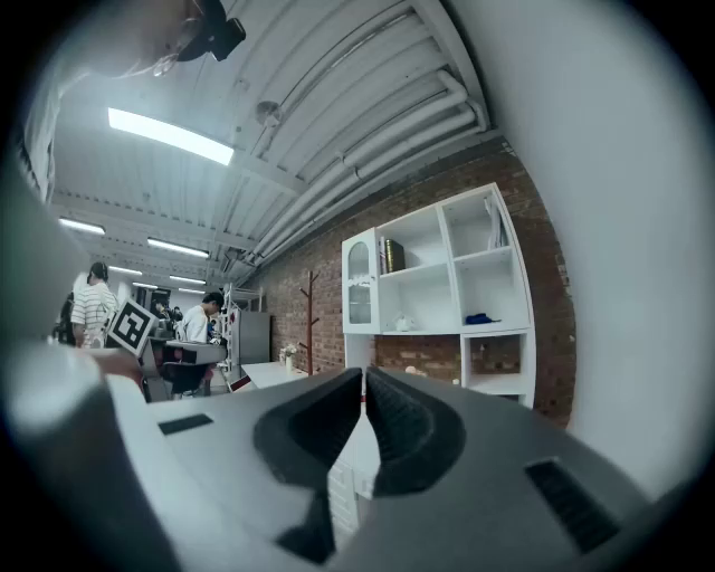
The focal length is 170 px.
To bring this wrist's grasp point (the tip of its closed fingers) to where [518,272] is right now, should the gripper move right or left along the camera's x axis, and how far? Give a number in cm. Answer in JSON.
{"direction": "right", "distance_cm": 63.4}

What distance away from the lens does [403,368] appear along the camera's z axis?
109.2 cm

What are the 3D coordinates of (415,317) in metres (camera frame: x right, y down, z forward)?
(0.337, 0.210, 1.032)

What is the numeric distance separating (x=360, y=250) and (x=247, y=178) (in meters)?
1.780

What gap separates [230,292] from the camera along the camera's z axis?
8.685ft

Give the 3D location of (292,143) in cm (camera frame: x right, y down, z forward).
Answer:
(-67.1, -136.2, 127.2)

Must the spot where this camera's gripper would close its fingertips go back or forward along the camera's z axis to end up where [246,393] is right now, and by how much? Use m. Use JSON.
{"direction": "back", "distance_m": 0.050}

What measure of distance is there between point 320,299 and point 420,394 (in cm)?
184.2

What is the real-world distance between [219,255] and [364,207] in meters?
3.992

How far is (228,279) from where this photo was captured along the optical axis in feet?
13.560

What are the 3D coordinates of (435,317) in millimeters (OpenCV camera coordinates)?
(436, 197, 947)

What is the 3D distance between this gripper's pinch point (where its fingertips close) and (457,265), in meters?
0.804

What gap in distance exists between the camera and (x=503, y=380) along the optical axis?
590 millimetres

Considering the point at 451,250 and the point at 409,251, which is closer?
the point at 451,250

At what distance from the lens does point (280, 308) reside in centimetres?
249.0

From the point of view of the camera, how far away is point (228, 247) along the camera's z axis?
3.150 metres

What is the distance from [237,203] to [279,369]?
237.9 centimetres

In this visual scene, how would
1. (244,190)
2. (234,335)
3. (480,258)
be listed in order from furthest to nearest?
1. (234,335)
2. (244,190)
3. (480,258)

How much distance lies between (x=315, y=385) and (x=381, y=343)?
48.95 inches

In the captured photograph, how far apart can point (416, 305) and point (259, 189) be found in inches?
89.09

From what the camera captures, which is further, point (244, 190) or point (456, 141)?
point (244, 190)

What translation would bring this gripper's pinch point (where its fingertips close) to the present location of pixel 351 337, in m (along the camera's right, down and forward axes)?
(-0.063, 0.304, 0.992)

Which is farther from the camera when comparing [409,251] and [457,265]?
[409,251]

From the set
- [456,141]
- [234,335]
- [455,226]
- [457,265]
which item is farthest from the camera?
[234,335]

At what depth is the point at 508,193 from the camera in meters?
0.779

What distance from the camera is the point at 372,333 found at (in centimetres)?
92.0

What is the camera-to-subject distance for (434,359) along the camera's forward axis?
0.972 metres
